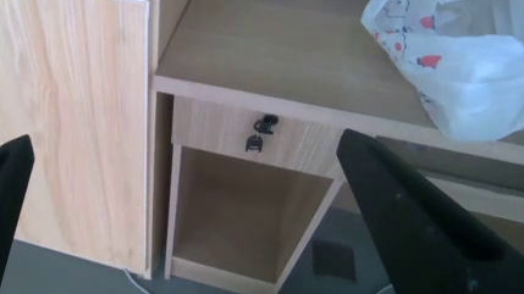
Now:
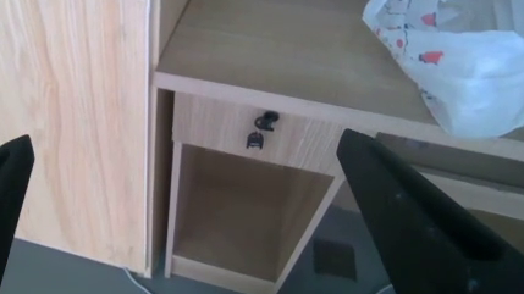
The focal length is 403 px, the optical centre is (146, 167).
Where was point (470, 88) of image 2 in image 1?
[468, 92]
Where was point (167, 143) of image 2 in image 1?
[167, 146]
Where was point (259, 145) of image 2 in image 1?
[258, 148]
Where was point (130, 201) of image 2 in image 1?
[129, 204]
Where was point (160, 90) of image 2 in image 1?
[159, 94]
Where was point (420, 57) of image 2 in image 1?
[419, 61]
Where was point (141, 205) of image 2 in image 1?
[140, 207]
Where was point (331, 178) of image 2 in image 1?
[330, 181]
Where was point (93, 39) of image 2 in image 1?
[92, 43]
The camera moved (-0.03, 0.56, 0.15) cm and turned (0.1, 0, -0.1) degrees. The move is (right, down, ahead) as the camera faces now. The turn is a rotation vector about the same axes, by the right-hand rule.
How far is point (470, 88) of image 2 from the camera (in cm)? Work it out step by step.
Same point in image 1: (468, 92)
Lens distortion: small
Corrected for the turn = (468, 92) rotated by (-0.1, 0, 0.1) degrees = (468, 93)
Parallax in y = 93 − 88 = 5 px, too small to triangulate
Depth by eye ≈ 46.1 cm
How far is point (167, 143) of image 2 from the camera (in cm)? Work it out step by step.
Same point in image 1: (167, 146)
Lens distortion: small
Corrected for the turn = (167, 146) rotated by (-0.1, 0, 0.1) degrees = (167, 147)
Parallax in y = 147 − 143 = 4 px, too small to triangulate
Depth by eye ≈ 75.5 cm
